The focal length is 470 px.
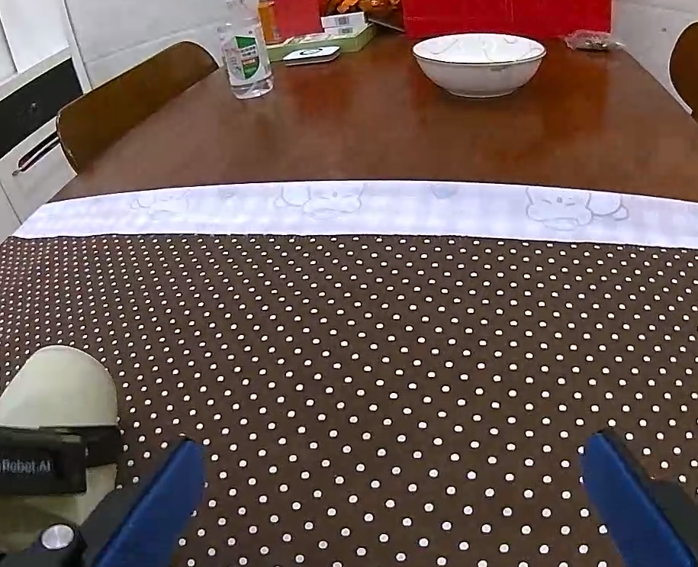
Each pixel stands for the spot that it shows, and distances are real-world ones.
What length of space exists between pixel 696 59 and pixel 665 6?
0.252 m

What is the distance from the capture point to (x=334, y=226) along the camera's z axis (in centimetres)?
36.4

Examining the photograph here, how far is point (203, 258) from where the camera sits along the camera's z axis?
367 mm

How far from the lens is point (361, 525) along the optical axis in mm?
189

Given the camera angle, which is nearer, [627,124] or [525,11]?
[627,124]

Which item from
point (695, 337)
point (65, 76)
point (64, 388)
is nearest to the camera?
point (64, 388)

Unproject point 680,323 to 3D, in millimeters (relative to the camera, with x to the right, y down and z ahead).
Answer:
(199, 23, 232)

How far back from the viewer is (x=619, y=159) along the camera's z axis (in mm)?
381

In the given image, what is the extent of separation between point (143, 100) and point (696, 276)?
926 mm

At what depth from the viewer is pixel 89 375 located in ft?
0.686

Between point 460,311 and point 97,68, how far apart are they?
1.540 meters

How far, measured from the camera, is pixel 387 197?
1.256ft

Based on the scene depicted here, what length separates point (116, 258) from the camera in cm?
39.7

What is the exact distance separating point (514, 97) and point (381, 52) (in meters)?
0.343

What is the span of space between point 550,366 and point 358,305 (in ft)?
0.401

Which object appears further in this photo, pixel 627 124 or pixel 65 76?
pixel 65 76

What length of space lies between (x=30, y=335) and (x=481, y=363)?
14.20 inches

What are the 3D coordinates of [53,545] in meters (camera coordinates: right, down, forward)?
(-0.056, 0.046, 0.064)

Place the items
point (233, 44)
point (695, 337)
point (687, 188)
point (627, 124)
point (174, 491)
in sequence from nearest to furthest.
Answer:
1. point (174, 491)
2. point (695, 337)
3. point (687, 188)
4. point (627, 124)
5. point (233, 44)

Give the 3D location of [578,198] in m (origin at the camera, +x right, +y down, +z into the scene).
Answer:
(0.182, -0.070, 0.342)

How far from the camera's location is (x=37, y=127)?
115.8 centimetres

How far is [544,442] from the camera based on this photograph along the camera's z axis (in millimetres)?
200

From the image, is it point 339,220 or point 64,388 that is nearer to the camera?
point 64,388
